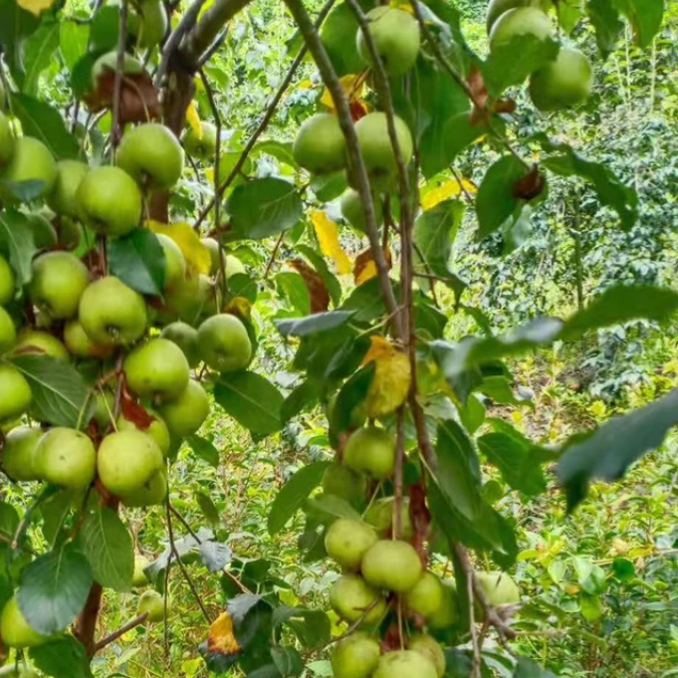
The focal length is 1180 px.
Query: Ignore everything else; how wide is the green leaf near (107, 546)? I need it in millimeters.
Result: 38 millimetres
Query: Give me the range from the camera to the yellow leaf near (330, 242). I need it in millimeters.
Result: Somewhere near 1136 millimetres.
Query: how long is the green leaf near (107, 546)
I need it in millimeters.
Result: I make the green leaf near (107, 546) about 75 millimetres.
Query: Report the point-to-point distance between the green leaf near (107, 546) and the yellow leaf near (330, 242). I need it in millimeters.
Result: I'd say 422 millimetres.
